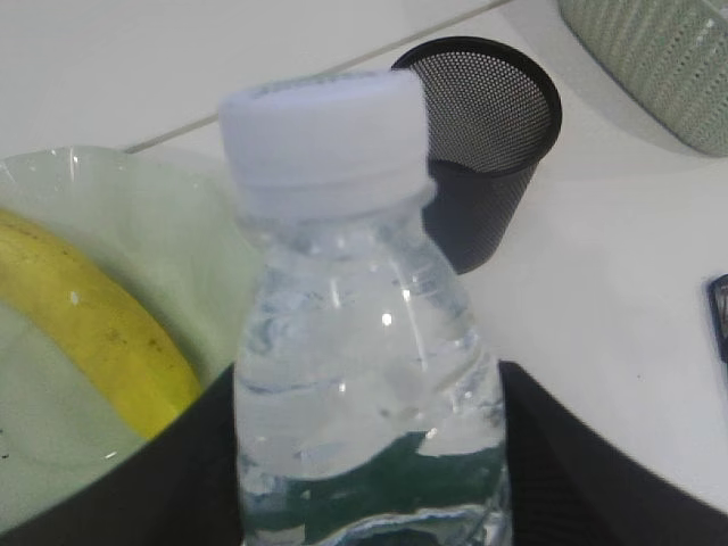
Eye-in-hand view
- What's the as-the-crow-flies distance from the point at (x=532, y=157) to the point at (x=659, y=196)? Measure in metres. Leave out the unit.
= 0.162
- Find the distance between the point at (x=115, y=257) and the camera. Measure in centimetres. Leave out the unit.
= 31.6
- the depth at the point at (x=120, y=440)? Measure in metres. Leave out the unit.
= 0.281
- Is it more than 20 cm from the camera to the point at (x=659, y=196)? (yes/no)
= Yes
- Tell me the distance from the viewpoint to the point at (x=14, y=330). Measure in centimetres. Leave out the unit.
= 30.2
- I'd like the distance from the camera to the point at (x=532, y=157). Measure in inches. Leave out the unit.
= 9.6
